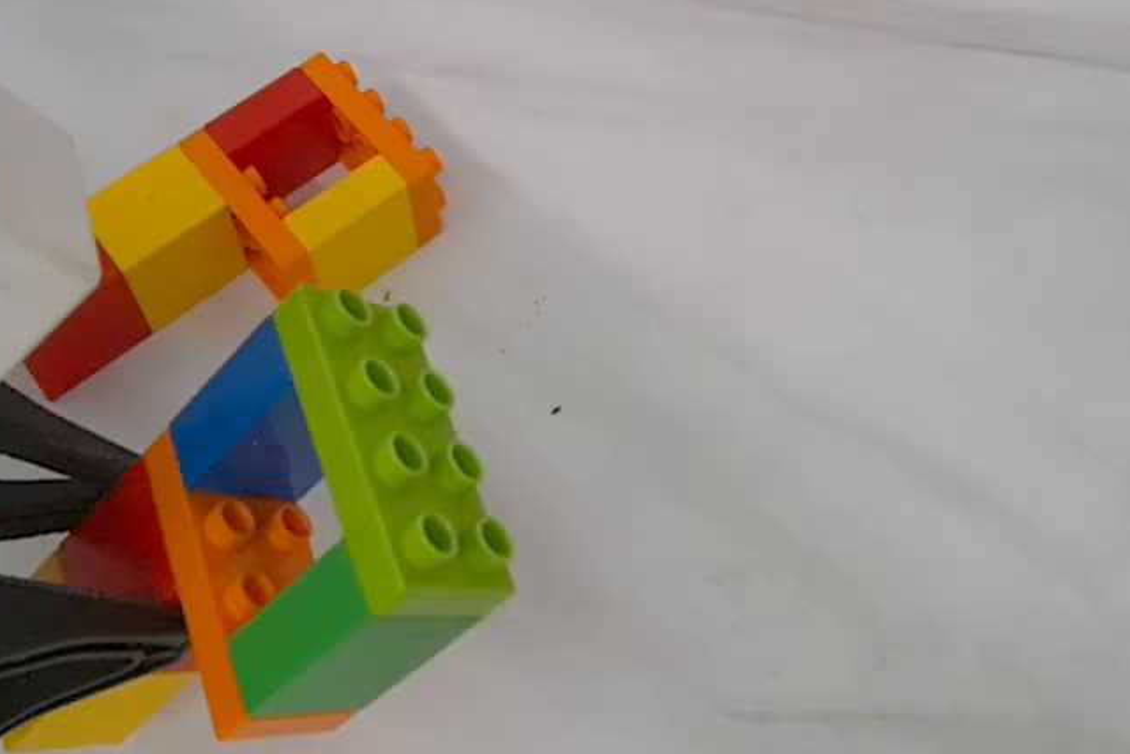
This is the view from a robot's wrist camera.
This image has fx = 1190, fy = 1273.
<question>Check this for me: is the green lego brick @ column 371, row 394 narrower than 13 mm?</question>
<answer>no</answer>
<question>If the robot picked up the yellow brick @ column 159, row 218, would it need to carry it left or right to reach the green lego brick @ column 371, row 394?</question>
<answer>right</answer>
<question>depth check: moving the yellow brick @ column 159, row 218 to the green lego brick @ column 371, row 394, does it go closer to the camera or farther from it?</question>
<answer>closer</answer>
<question>If someone slid the green lego brick @ column 371, row 394 over to the yellow brick @ column 159, row 218, would it travel up or down in the frame?</question>
<answer>up</answer>
